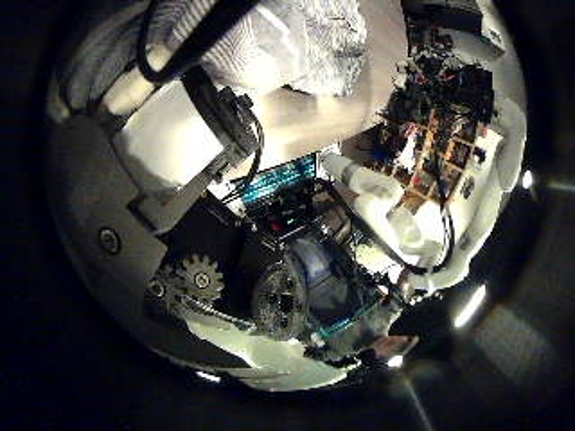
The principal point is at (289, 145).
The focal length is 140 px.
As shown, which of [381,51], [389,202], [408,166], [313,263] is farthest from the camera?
[408,166]

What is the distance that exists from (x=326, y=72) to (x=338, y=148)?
0.342m

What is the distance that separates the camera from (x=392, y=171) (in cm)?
209.9

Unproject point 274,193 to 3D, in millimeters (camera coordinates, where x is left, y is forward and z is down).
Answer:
(61, 508, 185)

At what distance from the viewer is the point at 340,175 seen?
0.465 metres

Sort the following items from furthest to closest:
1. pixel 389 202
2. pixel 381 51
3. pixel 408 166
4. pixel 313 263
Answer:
pixel 408 166
pixel 313 263
pixel 381 51
pixel 389 202

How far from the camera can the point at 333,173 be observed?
496 millimetres

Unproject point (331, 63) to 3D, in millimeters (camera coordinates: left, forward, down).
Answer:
(-113, 325, -221)

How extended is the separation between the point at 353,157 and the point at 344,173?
5.626 feet

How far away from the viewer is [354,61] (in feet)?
1.187

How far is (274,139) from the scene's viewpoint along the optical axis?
332 millimetres

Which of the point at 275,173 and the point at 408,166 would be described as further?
the point at 408,166

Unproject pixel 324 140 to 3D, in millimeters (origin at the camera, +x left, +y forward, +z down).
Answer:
(-107, 415, -14)

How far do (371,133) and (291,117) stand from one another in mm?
2158

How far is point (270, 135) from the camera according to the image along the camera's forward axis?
1.064 ft

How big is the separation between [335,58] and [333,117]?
0.569 ft

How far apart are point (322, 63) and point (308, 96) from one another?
3.73 inches

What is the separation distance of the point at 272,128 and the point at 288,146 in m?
0.069

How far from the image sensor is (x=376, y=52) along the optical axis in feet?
1.316

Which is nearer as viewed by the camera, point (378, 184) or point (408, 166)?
point (378, 184)

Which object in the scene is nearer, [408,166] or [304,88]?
[304,88]

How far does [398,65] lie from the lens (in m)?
0.209

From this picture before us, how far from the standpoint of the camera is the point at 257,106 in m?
0.287
